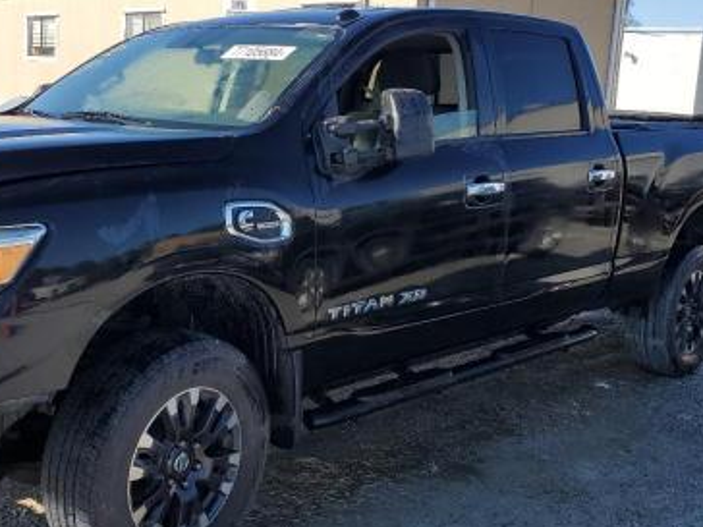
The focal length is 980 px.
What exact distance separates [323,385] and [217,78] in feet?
4.44

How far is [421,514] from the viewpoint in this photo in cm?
417

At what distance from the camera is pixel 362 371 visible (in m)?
4.06

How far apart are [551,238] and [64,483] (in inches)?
111

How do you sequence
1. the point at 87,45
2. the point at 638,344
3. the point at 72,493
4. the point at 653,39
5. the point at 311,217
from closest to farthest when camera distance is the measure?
1. the point at 72,493
2. the point at 311,217
3. the point at 638,344
4. the point at 87,45
5. the point at 653,39

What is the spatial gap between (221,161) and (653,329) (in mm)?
3858

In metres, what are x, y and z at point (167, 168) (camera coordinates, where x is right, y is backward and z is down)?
(-0.60, -3.16, -0.31)

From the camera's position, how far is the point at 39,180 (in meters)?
2.83

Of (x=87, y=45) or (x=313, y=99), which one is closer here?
(x=313, y=99)

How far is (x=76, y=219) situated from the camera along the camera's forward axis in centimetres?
284

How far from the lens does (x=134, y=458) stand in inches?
122

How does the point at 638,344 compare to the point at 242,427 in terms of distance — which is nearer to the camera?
the point at 242,427

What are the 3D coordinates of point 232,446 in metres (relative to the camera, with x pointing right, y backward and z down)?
(-0.42, -3.45, 0.65)

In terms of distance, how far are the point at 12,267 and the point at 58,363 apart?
0.34 m

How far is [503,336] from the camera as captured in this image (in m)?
4.95

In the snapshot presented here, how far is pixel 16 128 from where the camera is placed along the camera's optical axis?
3.49 metres

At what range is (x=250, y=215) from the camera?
3.36m

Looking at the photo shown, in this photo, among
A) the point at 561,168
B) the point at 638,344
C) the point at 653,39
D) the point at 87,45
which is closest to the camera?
the point at 561,168

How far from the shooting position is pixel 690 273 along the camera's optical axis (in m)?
6.37

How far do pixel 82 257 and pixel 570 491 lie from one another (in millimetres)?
2685

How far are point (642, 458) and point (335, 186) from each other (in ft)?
7.85

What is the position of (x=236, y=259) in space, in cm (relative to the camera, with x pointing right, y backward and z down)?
(-39, -332, -1)

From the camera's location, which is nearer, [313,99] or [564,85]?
[313,99]
